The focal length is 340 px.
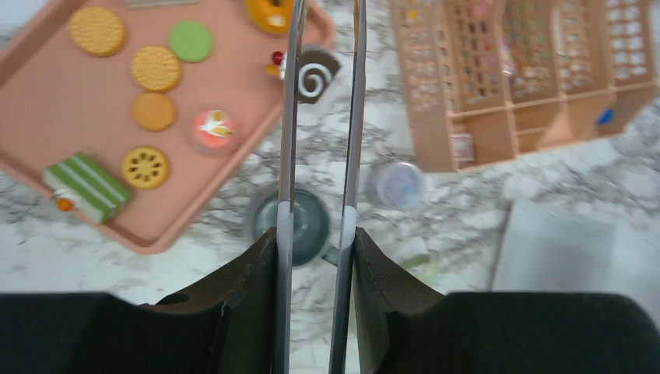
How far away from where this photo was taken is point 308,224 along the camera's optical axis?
34.8cm

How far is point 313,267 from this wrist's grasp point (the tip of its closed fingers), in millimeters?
287

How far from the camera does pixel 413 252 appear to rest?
1.506 feet

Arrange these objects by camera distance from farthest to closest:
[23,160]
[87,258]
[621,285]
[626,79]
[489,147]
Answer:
[621,285] > [626,79] > [489,147] > [87,258] > [23,160]

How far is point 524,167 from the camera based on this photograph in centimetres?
50.2

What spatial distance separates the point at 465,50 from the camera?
0.437m

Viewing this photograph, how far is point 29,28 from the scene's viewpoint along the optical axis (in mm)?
315

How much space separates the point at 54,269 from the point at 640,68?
0.772 meters

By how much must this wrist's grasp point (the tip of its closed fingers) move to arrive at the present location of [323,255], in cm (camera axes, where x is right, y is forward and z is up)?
(-0.4, 21.7, -5.2)

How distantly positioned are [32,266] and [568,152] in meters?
0.718

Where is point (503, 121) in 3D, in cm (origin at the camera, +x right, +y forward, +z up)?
(20.2, 39.9, 8.3)

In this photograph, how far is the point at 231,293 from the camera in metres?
0.077

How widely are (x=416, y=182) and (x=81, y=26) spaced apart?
15.36 inches

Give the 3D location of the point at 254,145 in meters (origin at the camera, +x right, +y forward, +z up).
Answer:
(-0.087, 0.373, 0.050)

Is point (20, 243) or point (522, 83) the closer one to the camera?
point (20, 243)

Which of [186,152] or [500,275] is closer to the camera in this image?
[186,152]

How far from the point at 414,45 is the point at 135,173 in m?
0.347

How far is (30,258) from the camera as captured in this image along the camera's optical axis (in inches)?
13.78

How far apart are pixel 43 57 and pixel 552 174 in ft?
2.172

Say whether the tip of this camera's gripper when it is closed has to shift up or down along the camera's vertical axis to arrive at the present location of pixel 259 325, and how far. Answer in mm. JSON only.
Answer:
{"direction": "down", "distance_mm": 21}

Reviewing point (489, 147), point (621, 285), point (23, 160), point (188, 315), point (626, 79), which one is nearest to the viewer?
point (188, 315)

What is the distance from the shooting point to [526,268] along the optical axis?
0.499 meters

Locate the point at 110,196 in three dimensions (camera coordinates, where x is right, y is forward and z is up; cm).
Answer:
(-21.6, 32.3, -0.6)

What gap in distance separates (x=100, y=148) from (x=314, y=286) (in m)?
0.284

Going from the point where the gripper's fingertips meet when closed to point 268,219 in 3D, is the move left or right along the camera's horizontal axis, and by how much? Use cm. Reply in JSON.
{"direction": "left", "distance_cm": 5.6}

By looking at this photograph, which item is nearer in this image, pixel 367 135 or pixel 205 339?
pixel 205 339

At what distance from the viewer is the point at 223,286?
83 mm
